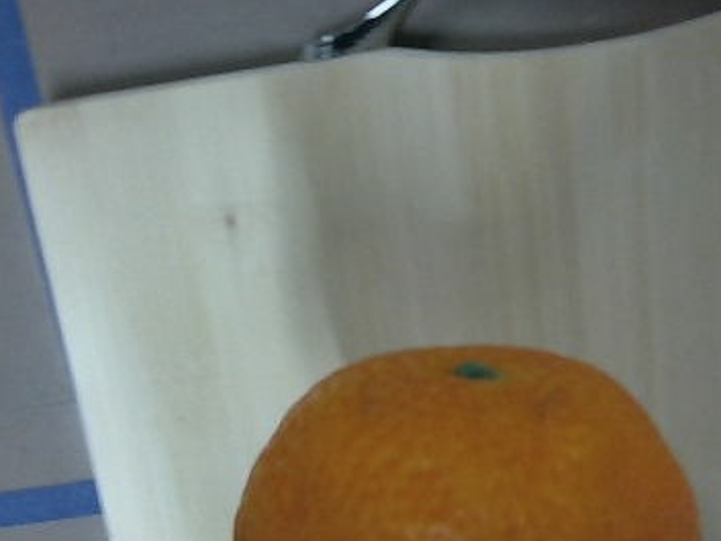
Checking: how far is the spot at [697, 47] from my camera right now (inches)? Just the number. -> 7.3
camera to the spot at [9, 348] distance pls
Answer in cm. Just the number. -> 23.3
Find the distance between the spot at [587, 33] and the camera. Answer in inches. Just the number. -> 7.6
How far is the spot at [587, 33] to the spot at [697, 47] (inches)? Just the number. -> 0.9
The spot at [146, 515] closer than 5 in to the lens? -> no
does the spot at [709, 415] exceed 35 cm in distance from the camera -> no
